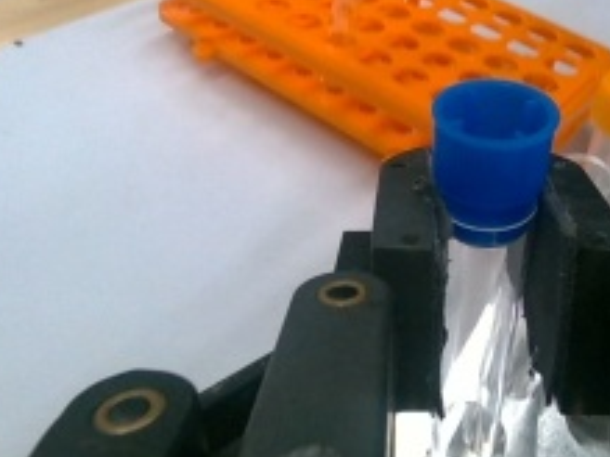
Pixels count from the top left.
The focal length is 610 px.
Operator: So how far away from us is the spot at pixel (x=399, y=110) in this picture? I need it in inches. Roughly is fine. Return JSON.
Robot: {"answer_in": 10}
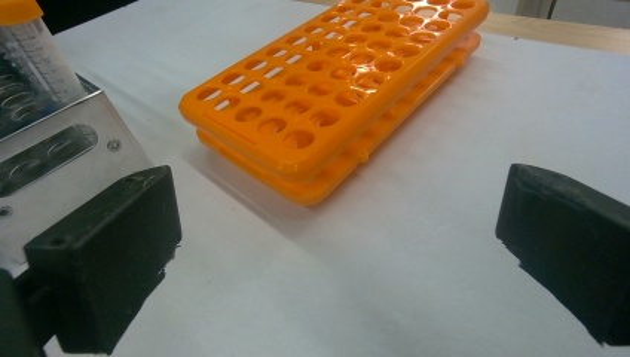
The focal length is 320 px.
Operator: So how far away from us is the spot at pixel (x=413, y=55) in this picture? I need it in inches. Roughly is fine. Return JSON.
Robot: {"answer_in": 9}
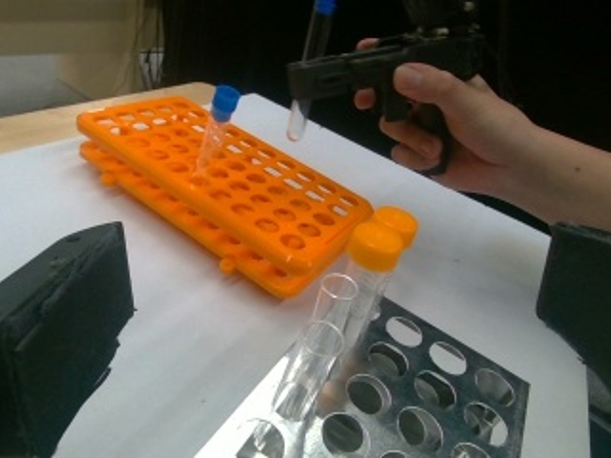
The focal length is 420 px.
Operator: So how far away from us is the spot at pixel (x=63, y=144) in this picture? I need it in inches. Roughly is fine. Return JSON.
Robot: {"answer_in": 15}
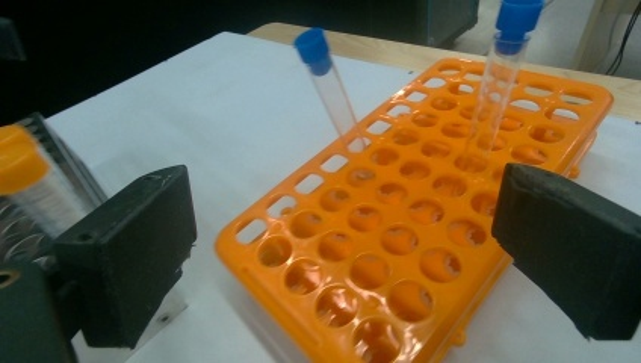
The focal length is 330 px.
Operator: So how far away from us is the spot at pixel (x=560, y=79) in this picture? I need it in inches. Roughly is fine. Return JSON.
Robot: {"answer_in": 9}
